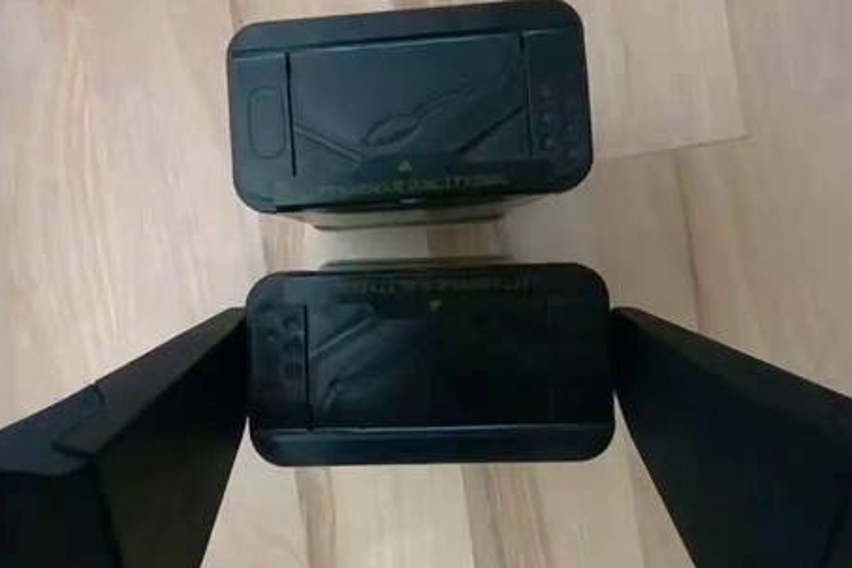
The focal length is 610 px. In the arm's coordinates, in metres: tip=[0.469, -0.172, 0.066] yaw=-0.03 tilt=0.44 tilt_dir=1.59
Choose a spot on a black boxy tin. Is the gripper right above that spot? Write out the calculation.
Black boxy tin: at (410, 110)
Going straight down, the gripper lands at: (428, 343)
Offset right in the picture ~ -0.004 m
Offset up in the picture ~ 0.037 m
Picture right, in the arm's axes = (cos(yaw), sin(yaw)) = (cos(-0.03), sin(-0.03)) = (1.000, -0.030)
Picture up, in the arm's axes = (-sin(yaw), cos(yaw)) = (0.030, 1.000)
Move = offset right * picture right + offset up * picture up = -0.004 * (1.000, -0.030) + 0.037 * (0.030, 1.000) = (-0.003, 0.037) m
Target = tip + move = (0.469, -0.172) + (-0.003, 0.037) = (0.466, -0.135) m
Distance to move = sqrt((-0.003)**2 + 0.037**2) = 0.037 m
Lined up (within 0.02 m)? 0.037 >= 0.02, so no
